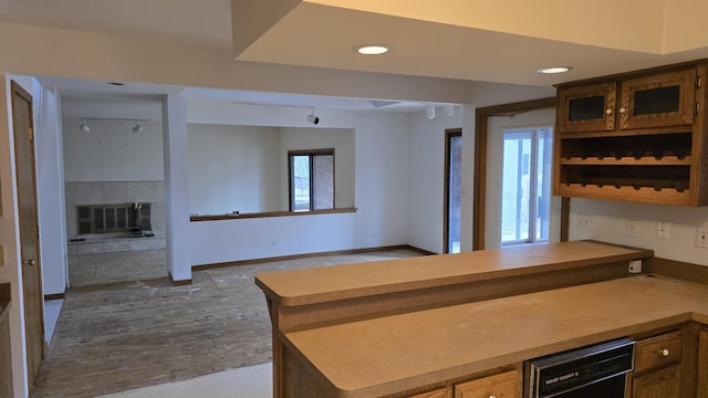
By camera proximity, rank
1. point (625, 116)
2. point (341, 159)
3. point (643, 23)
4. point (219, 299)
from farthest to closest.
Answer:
point (341, 159) → point (219, 299) → point (625, 116) → point (643, 23)

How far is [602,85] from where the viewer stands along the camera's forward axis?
2.70 metres

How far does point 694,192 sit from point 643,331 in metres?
0.82

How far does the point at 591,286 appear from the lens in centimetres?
259

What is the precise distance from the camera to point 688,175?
2.65m

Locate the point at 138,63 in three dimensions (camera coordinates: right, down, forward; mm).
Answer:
(-1490, -938, 3193)

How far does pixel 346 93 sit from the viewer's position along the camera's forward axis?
3.91 meters

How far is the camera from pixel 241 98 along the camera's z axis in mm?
6246

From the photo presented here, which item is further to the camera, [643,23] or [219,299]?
[219,299]

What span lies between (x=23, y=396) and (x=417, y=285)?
2.70 metres

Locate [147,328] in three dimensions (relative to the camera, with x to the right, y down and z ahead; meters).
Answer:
(-1.94, 1.22, 4.33)

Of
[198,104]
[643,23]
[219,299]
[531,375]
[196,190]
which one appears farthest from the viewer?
[196,190]

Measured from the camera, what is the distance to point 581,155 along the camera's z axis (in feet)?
9.96

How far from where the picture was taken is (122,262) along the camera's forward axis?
285 inches

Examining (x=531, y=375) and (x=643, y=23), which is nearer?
(x=531, y=375)

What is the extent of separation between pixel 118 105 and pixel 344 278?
5561 mm

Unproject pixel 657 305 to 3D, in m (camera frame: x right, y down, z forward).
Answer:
(1.48, 0.52, 2.25)

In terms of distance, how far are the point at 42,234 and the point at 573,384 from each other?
17.6 feet

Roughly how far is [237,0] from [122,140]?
724 centimetres

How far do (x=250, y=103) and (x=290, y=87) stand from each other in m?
3.34

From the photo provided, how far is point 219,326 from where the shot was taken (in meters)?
4.41

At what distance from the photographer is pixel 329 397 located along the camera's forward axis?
160cm

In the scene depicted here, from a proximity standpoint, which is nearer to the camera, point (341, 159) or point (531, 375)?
point (531, 375)
